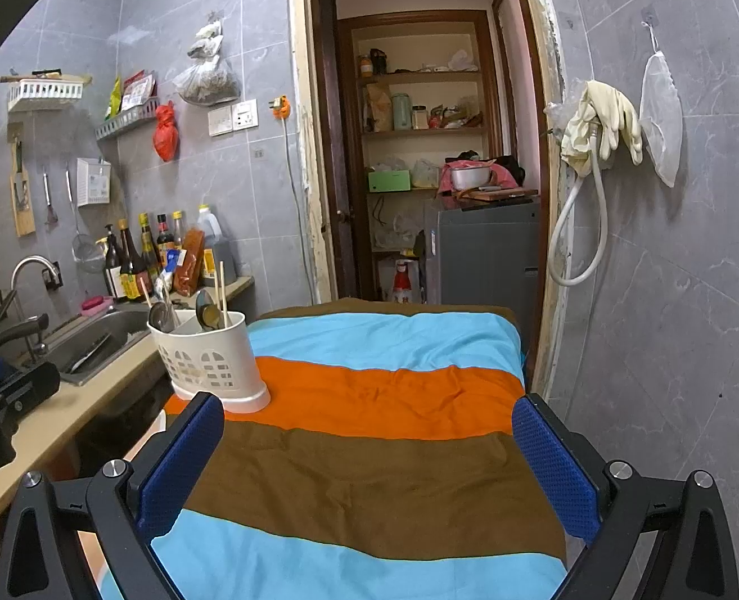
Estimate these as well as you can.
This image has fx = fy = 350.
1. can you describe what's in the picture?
two gripper jaws with blue pads reach over a cloth-covered surface holding a white utensil holder, with a sink and bottles on the left and a doorway to some shelves behind.
2. What is the distance between the camera and point 332,341? Roughly is fine. Reply in plain English.
It's roughly 591 mm from the lens.
3. The striped cloth at 379,459 closer than 450 mm to the lens?
Yes.
4. depth from camera for the open doorway at 423,144
Roughly is fine. Reply in plain English.
Depth: 2049 mm.
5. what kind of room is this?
a small tiled kitchen
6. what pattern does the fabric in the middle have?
wide stripes in blue, orange and brown
